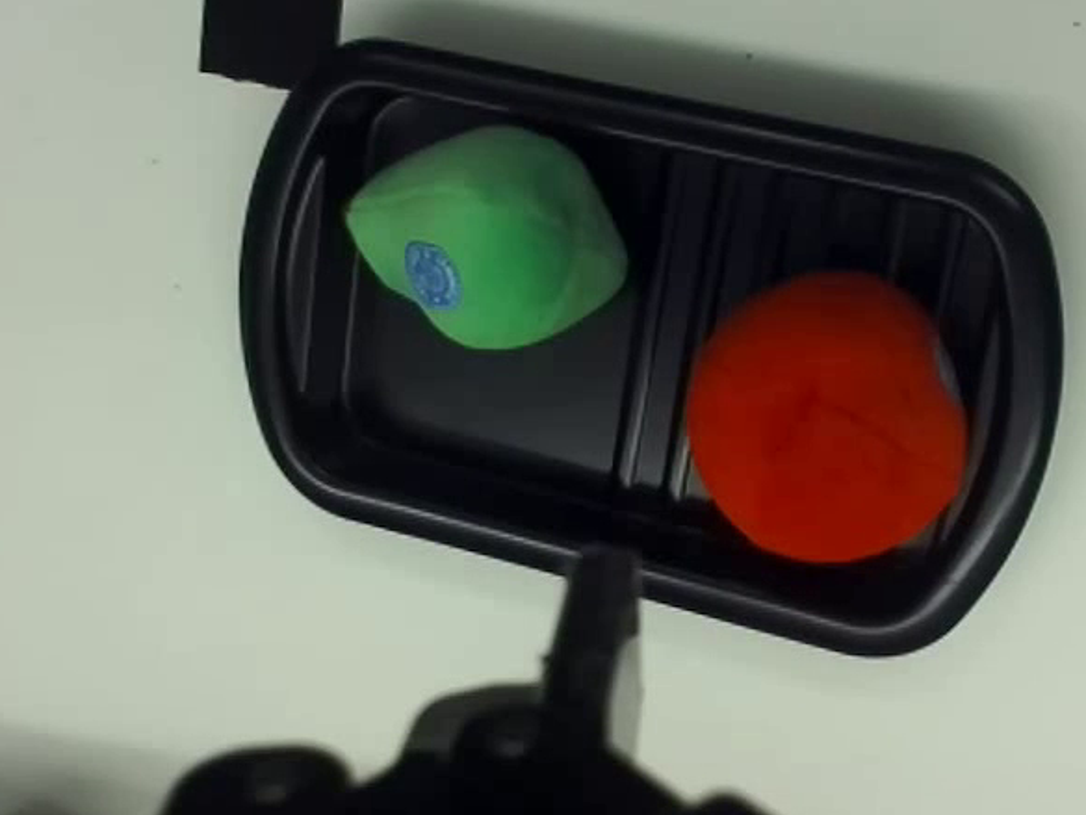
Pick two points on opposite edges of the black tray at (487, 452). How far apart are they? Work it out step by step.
Actual size: about 25.4 cm
Opposite edges: (242, 267), (1051, 434)
Size in the image = sqrt((1051 - 242)^2 + (434 - 267)^2) = 826 px
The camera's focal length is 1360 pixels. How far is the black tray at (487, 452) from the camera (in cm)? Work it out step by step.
Depth = focal length * actual size / size in the image = 1360 * 25.4 / 826 = 41.8 cm
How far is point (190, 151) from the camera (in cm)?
45.8
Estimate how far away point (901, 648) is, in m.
0.415
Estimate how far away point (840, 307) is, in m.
0.359
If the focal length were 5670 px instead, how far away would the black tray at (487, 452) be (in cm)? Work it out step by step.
Depth = focal length * actual size / size in the image = 5670 * 25.4 / 826 = 174.4 cm
